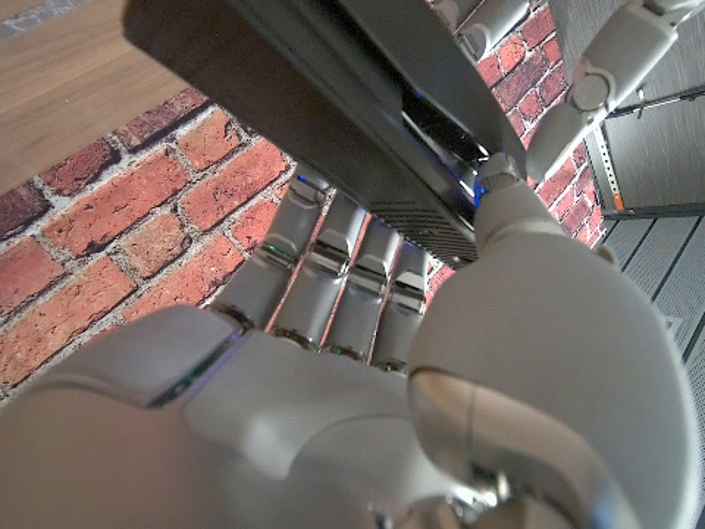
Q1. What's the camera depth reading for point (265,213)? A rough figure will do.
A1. 57 centimeters.

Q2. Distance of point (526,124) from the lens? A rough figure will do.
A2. 83 centimeters.

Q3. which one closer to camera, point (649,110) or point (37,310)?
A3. Point (37,310).

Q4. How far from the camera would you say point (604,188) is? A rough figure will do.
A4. 184 centimeters.

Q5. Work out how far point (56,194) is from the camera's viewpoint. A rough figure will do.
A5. 46 centimeters.

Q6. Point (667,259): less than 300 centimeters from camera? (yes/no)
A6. Yes.

